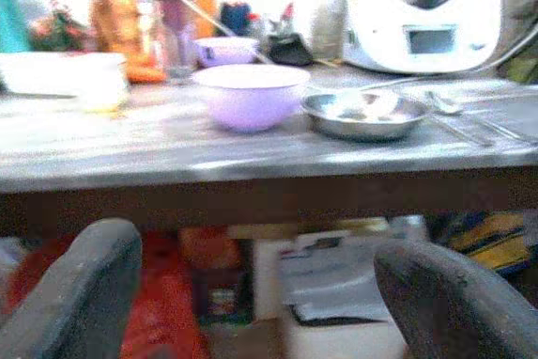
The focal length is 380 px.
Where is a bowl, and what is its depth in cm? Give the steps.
Location: (250, 94)
Endpoints: (203, 98), (302, 98)
Apparent span = 302 - 203 = 99 px
Actual span ≈ 12.1 cm
Distance from the camera = focal length · actual span / apparent span = 380 · 12.1 / 99 = 46.4 cm
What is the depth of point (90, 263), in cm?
7.3
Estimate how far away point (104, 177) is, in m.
0.387
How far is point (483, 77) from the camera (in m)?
0.775
